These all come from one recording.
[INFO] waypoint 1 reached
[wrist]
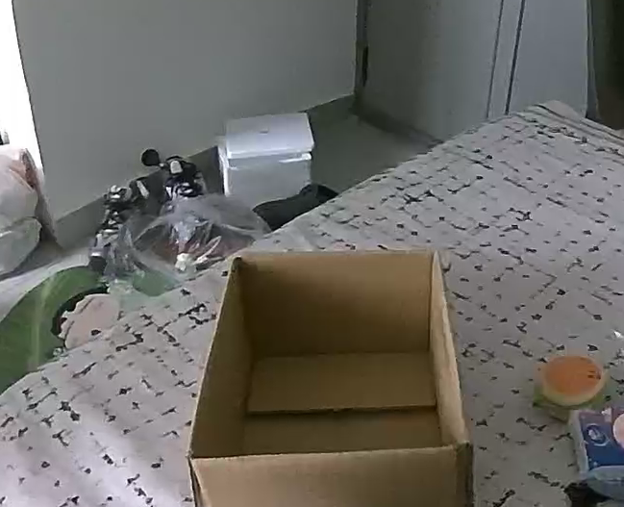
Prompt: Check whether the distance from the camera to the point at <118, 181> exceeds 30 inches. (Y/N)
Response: Y.

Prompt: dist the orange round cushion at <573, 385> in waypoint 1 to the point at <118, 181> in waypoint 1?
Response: 51.4 inches.

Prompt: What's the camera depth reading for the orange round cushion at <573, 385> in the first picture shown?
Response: 18.7 inches.

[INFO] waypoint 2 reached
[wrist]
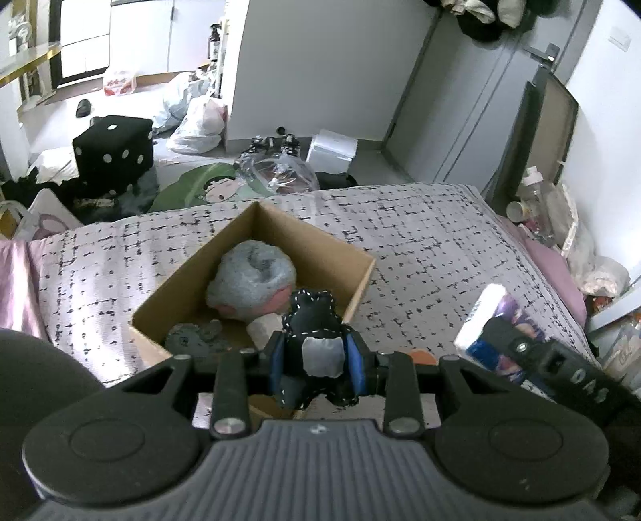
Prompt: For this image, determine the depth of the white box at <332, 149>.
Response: 49.4 inches.

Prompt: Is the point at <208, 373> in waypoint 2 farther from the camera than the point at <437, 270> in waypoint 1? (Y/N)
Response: N.

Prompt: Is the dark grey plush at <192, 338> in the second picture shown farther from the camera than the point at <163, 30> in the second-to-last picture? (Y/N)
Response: N.

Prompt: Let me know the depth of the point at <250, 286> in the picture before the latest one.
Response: 21.1 inches.

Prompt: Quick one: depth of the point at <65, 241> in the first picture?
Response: 60.4 inches.

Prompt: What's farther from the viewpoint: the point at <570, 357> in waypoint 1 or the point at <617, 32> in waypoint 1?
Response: The point at <617, 32> in waypoint 1.

